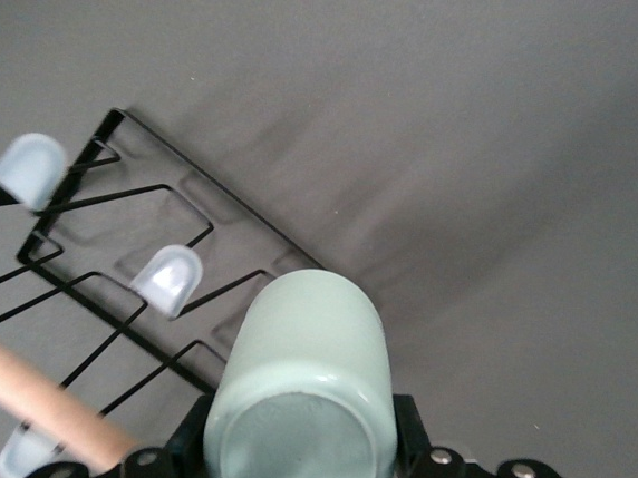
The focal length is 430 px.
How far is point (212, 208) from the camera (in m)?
0.31
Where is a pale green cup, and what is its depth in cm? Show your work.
Position in the image: (301, 435)
Edge pixels: (214, 402), (392, 402)
Span in pixels = 392 - 214 = 178 px
Real span: about 5.2 cm
Distance from the camera = focal length * real span / span in pixels = 430 * 5.2 / 178 = 12.6 cm
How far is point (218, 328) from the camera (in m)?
0.33
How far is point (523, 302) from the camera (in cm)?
32.6
